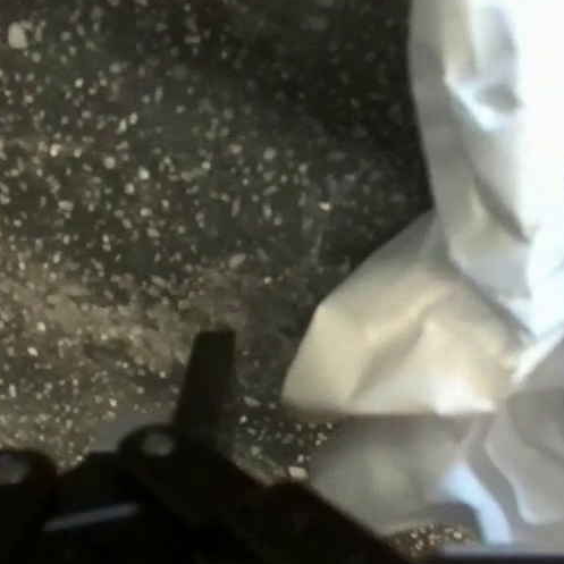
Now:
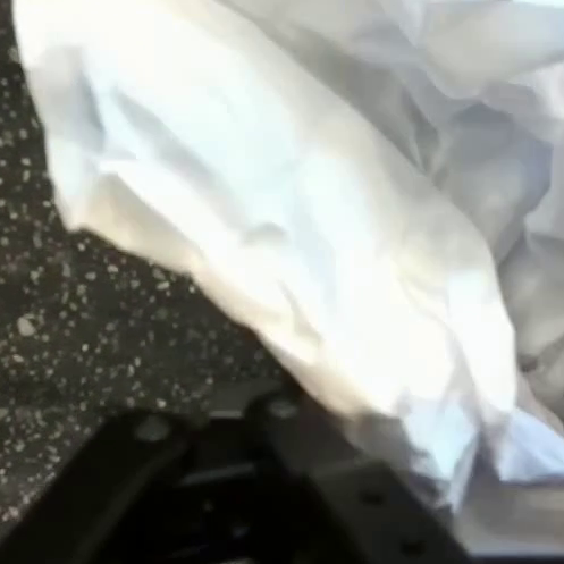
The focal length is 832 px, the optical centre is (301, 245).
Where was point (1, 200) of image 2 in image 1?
out of view
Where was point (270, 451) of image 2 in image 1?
on the gripper
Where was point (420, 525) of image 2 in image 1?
on the gripper
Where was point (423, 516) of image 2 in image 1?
on the gripper
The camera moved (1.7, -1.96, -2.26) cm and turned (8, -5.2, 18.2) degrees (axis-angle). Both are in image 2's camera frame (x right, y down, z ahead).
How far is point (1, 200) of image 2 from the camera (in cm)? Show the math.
In image 1: out of view, so can't triangulate
Estimated depth: about 18.0 cm
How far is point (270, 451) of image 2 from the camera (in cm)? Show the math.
In image 1: it moves with the camera, so can't triangulate
Estimated depth: about 11.4 cm
